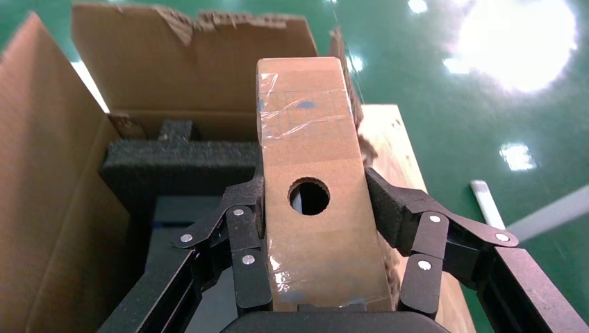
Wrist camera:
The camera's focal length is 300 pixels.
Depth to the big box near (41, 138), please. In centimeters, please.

Roughly 29.5 centimeters from the viewpoint.

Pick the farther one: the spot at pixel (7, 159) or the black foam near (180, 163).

The black foam near (180, 163) is the more distant one.

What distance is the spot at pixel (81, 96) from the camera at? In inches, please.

Roughly 14.3 inches from the viewpoint.

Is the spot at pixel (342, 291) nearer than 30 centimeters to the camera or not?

Yes

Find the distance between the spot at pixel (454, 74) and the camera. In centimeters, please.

I'd estimate 173.8 centimeters.

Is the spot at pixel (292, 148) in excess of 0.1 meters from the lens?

Yes

